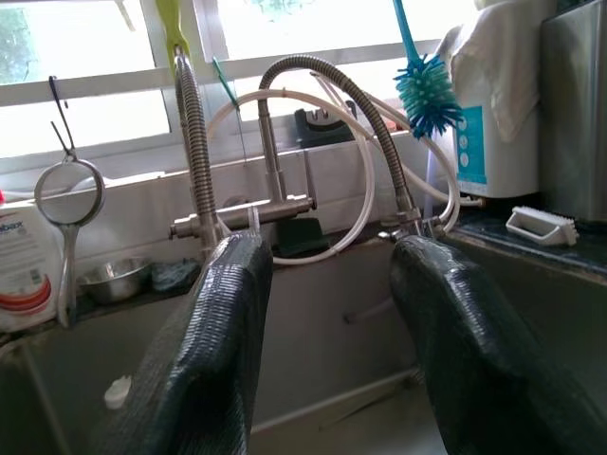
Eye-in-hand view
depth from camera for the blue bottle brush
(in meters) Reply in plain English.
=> It's 0.414 m away.
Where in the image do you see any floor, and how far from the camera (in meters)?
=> I'd need a view that shows the floor, and this one doesn't.
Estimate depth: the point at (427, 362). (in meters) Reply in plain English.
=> The camera is 0.080 m from the point at (427, 362).
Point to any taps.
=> (241, 211)
